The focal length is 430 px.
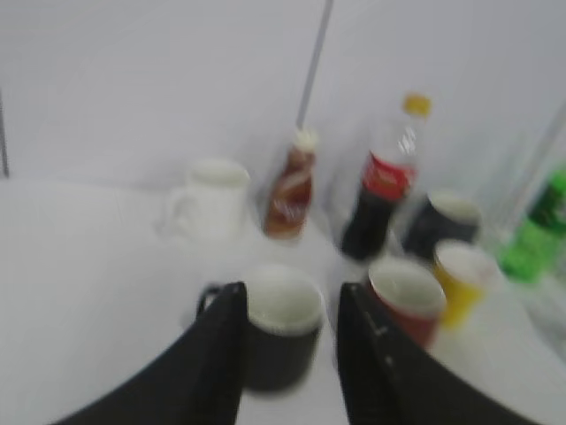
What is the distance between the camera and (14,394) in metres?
0.350

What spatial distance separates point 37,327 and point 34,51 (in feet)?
1.099

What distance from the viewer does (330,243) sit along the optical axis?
62.5 centimetres

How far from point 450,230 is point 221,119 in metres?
0.351

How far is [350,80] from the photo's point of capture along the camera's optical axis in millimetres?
611

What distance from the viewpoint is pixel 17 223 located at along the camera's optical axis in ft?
1.740

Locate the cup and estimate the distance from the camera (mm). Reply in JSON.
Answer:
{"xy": [280, 350], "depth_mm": 362}

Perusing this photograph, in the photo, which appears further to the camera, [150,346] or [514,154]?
[514,154]

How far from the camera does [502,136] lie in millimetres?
692

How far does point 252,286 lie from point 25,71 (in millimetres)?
404

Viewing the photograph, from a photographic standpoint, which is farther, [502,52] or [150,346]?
[502,52]

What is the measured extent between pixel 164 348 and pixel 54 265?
0.553ft

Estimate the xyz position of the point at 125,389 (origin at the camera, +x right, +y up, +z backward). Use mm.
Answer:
(-25, -31, -70)

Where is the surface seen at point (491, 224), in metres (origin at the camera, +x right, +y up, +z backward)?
(0.369, -0.048, -0.778)

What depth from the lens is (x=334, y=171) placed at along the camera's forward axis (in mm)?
685

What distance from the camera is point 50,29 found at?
1.732 feet

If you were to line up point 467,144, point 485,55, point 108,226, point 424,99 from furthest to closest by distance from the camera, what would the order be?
point 467,144, point 485,55, point 108,226, point 424,99

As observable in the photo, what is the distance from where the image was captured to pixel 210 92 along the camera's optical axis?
59.4 centimetres
